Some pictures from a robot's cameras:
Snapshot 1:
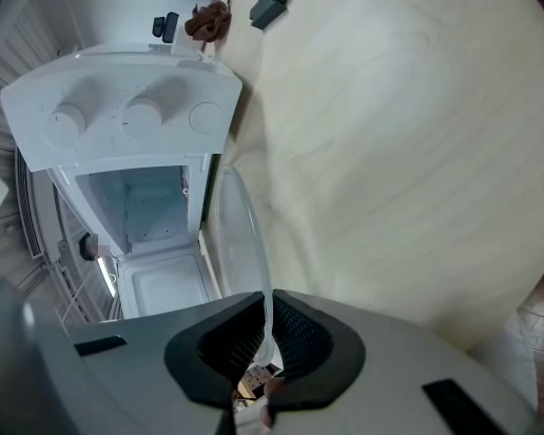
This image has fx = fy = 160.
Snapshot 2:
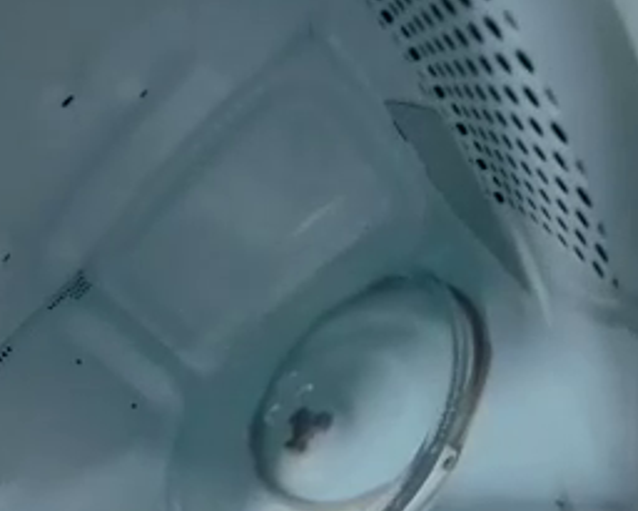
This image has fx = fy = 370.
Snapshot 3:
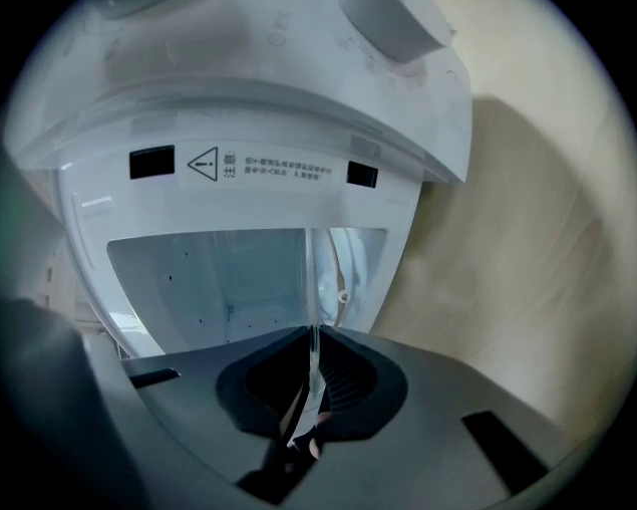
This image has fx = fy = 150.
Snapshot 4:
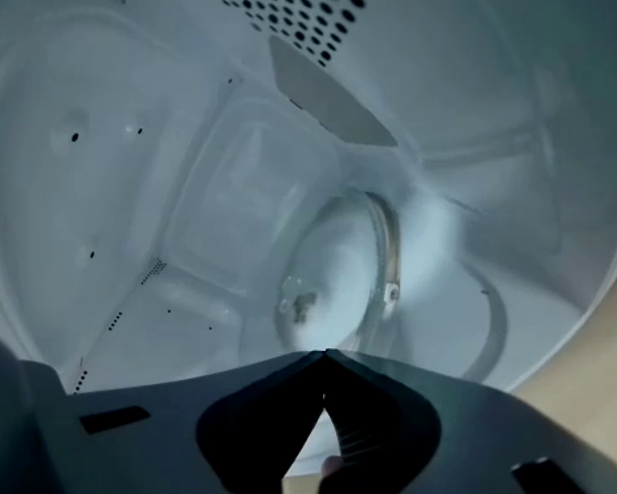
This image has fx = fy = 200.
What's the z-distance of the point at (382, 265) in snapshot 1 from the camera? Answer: About 3.2 in
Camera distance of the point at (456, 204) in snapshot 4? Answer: About 3.4 in
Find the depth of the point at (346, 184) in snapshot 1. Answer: About 3.6 in
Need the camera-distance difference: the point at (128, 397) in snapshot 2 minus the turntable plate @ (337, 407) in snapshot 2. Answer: About 2.7 in
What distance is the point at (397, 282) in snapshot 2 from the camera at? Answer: About 11.3 in
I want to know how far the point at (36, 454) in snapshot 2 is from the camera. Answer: About 7.6 in
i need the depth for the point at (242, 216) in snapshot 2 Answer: About 12.1 in
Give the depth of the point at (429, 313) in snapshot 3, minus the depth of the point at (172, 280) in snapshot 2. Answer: -7.7 in
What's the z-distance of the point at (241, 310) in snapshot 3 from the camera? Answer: About 14.1 in
